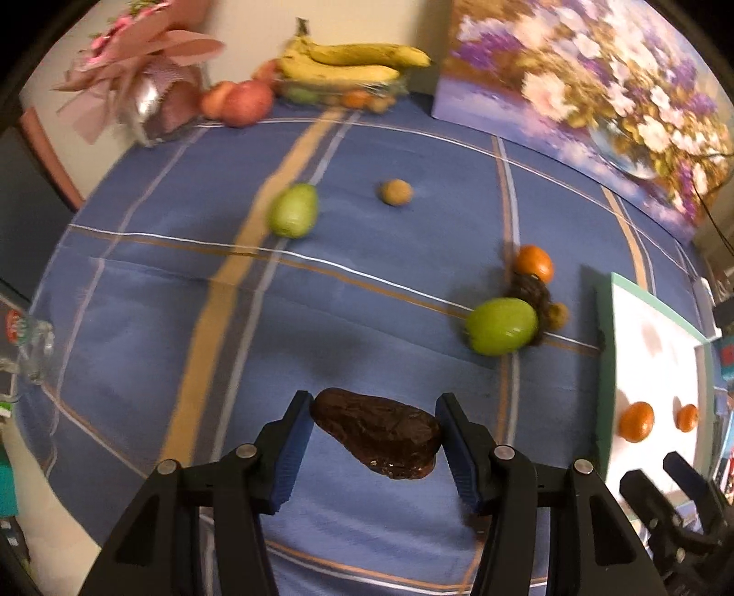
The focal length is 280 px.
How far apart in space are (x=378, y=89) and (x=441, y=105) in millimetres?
90

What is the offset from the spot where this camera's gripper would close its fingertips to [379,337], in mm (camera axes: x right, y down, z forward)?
(6, -24, 65)

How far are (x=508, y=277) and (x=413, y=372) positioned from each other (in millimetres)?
120

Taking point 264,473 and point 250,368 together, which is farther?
point 250,368

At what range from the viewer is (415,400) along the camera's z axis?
181 millimetres

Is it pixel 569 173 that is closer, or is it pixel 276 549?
pixel 276 549

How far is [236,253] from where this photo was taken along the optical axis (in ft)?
0.705

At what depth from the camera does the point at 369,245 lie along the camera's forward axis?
8.76 inches

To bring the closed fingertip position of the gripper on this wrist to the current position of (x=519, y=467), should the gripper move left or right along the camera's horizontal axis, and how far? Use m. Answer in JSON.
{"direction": "right", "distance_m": 0.042}

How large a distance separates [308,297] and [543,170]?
0.347 metres

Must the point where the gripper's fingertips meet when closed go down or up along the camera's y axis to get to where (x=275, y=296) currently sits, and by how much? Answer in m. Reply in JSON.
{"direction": "up", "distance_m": 0.054}

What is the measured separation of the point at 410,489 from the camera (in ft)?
0.520

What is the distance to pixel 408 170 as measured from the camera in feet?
0.852

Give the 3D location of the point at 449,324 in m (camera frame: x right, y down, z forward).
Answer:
(0.058, 0.002, 0.202)

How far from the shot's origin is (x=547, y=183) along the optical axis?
274 millimetres

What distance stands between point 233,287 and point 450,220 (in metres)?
0.196

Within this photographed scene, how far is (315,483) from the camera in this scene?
15.7cm

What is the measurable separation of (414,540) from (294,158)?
14.24 inches

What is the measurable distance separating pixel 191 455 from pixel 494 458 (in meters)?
0.194

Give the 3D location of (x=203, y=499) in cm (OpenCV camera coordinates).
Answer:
(-4.8, 5.1, 5.8)

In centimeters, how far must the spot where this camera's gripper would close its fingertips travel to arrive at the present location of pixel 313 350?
7.3

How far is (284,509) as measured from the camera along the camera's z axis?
0.486 ft

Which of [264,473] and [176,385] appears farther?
[176,385]

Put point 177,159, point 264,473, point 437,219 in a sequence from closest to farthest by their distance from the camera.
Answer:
point 264,473 → point 437,219 → point 177,159

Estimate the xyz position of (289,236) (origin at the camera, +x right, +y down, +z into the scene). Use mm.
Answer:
(-65, -68, 210)

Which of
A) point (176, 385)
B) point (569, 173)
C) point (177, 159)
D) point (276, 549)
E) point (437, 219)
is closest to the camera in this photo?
point (276, 549)

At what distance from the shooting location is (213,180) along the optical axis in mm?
250
